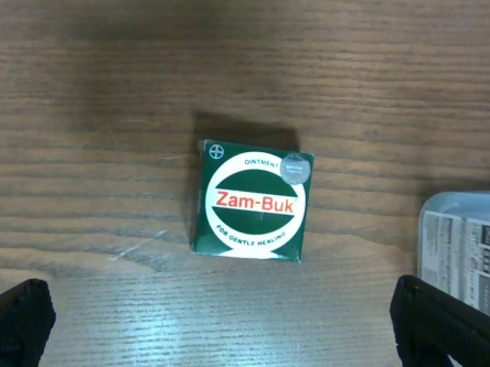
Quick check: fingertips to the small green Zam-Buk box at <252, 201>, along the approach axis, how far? 0.097 m
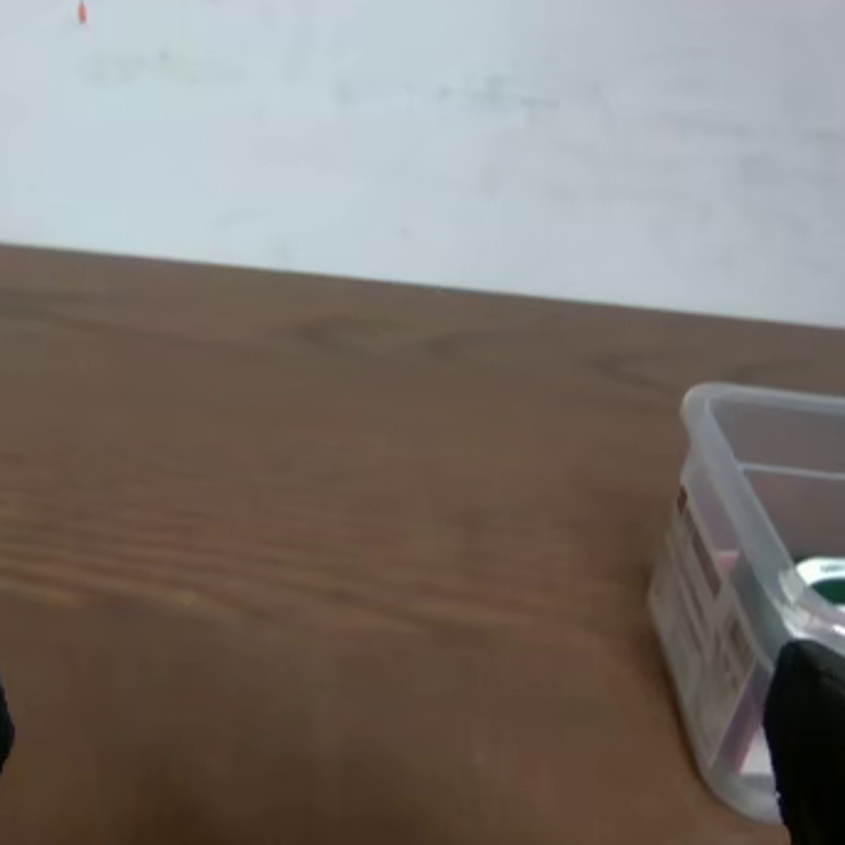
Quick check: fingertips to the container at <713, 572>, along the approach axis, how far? 0.147 m
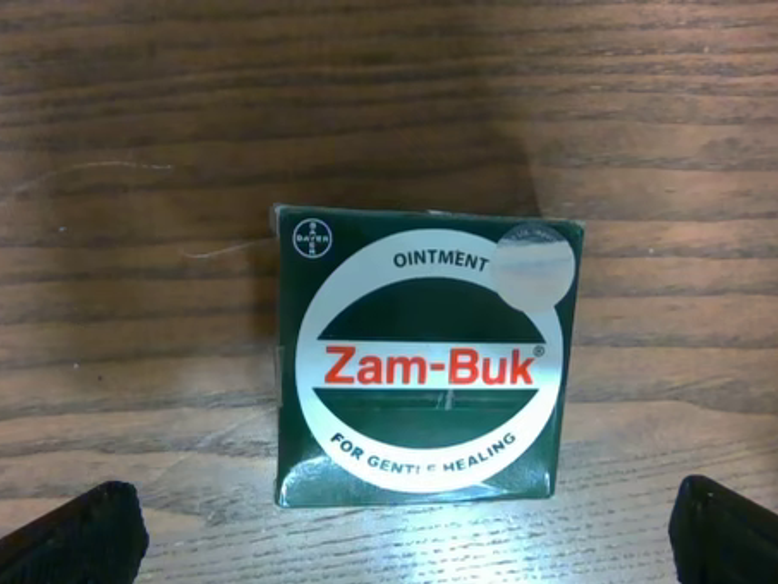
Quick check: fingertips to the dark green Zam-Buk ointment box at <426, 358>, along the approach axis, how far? 0.026 m
